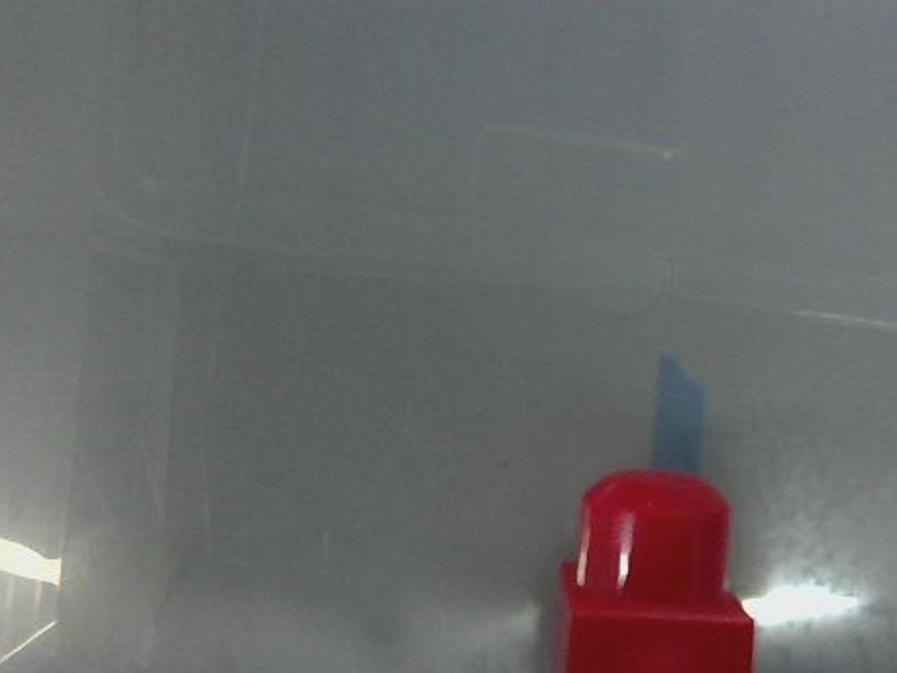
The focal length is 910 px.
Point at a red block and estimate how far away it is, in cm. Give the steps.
Pixel: (656, 644)
Opposite edges: (558, 645), (750, 653)
Apparent size = sqrt((750 - 558)^2 + (653 - 645)^2) = 192 px
Real size ≈ 3.2 cm
Distance from the camera = focal length * real size / apparent size = 910 * 3.2 / 192 = 15.2 cm
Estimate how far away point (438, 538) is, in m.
0.181
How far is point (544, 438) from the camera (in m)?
0.181
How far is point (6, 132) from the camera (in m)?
0.168
